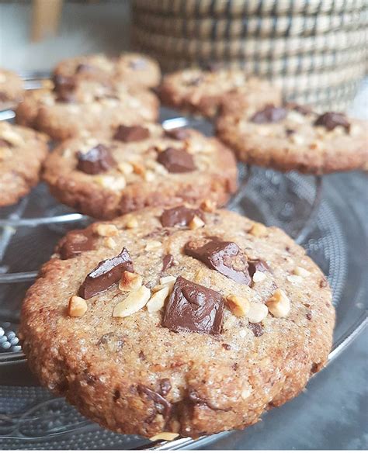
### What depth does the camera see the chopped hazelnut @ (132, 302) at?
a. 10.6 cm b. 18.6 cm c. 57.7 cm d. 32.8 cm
b

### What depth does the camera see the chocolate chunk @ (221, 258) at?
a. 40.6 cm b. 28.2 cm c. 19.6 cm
c

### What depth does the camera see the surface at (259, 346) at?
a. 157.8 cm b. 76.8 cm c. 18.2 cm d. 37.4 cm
c

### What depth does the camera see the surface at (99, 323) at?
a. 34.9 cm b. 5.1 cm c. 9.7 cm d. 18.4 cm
d

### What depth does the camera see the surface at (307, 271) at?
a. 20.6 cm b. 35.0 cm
a

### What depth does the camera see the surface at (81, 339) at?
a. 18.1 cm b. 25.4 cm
a

